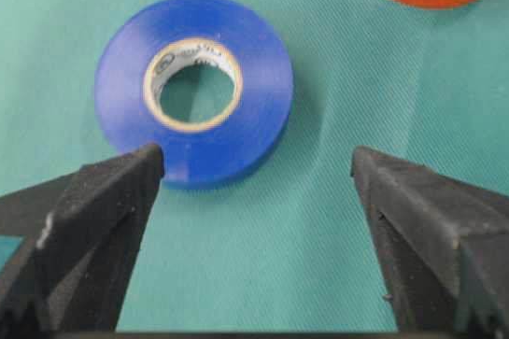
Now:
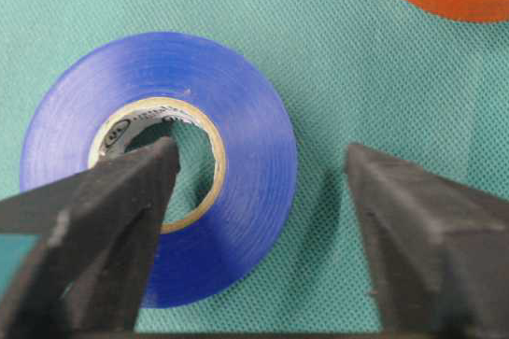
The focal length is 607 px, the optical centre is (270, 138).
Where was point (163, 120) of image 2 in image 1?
[196, 62]
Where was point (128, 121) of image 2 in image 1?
[172, 56]
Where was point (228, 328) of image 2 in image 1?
[234, 211]
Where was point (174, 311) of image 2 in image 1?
[195, 197]
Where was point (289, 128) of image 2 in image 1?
[289, 65]
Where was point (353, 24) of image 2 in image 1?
[338, 5]
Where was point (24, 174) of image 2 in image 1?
[97, 85]
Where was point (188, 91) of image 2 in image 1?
[218, 35]
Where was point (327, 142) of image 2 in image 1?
[314, 85]
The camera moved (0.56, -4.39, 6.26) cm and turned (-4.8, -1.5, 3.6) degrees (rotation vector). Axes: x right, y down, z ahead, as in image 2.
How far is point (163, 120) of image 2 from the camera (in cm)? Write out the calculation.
In image 1: (196, 62)
Lens distortion: small
With the camera's turn undone = (196, 62) rotated by (4.8, 1.5, -3.6) degrees = (205, 14)
Parallax in y = 14 - 120 = -106 px
Pixels from centre = 14 - 138 = -124 px
Depth = (focal length * move down - pixels from centre * move ahead) / parallax = (607 * (-4.39) - (-124) * 6.26) / (-106) = (-2664.73 - (-776.24)) / (-106) = -1888.49 / (-106) = 17.8 cm
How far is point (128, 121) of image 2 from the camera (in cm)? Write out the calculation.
In image 1: (172, 56)
Lens distortion: small
With the camera's turn undone = (172, 56) rotated by (4.8, 1.5, -3.6) degrees = (180, 10)
Parallax in y = 10 - 121 = -111 px
Pixels from centre = 10 - 138 = -128 px
Depth = (focal length * move down - pixels from centre * move ahead) / parallax = (607 * (-4.39) - (-128) * 6.26) / (-111) = (-2664.73 - (-801.28)) / (-111) = -1863.45 / (-111) = 16.8 cm
